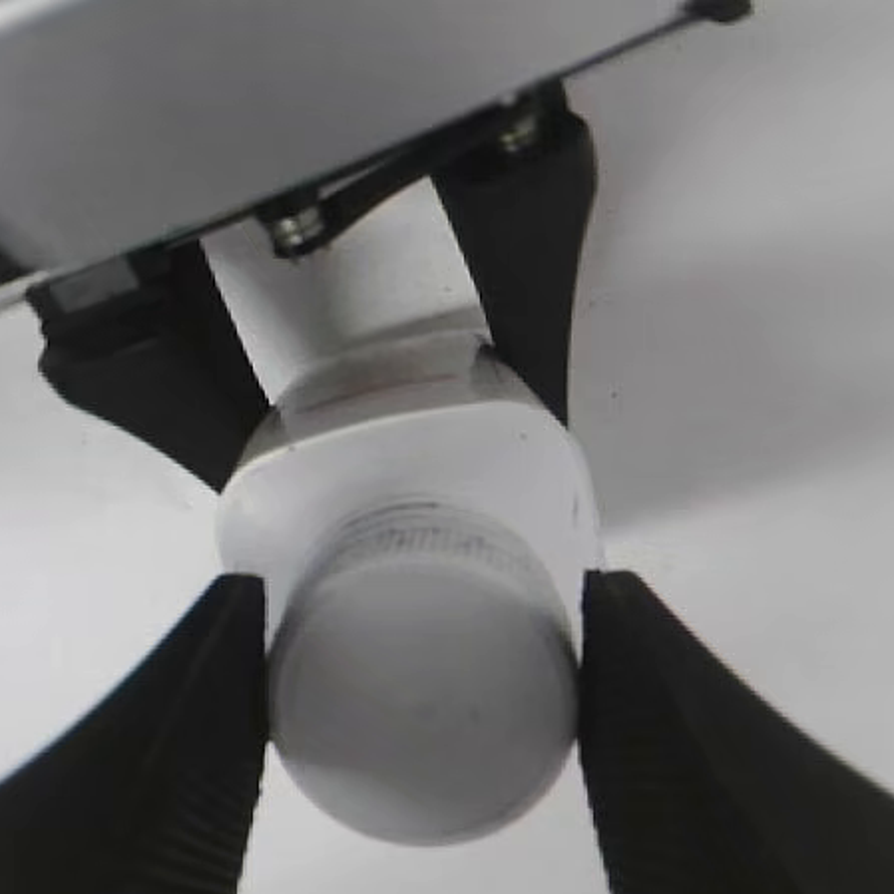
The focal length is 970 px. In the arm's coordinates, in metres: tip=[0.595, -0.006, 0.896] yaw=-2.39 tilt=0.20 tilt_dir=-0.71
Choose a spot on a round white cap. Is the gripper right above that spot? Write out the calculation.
Round white cap: at (417, 697)
Spot straight below the gripper: (427, 646)
Offset right in the image ≈ -0.001 m
Offset up in the image ≈ -0.003 m
Image right, in the arm's axes = (cos(yaw), sin(yaw)) = (cos(-2.39), sin(-2.39)) = (-0.731, -0.683)
Image up, in the arm's axes = (-sin(yaw), cos(yaw)) = (0.683, -0.731)
Move = offset right × image right + offset up × image up = -0.001 × (-0.731, -0.683) + (-0.003) × (0.683, -0.731) = (-0.001, 0.003) m
Goal = tip + move = (0.595, -0.006) + (-0.001, 0.003) = (0.594, -0.003) m
Distance to move = √((-0.001)² + 0.003²) = 0.003 m
Lined up (within 0.02 m)? 0.003 < 0.02, so yes
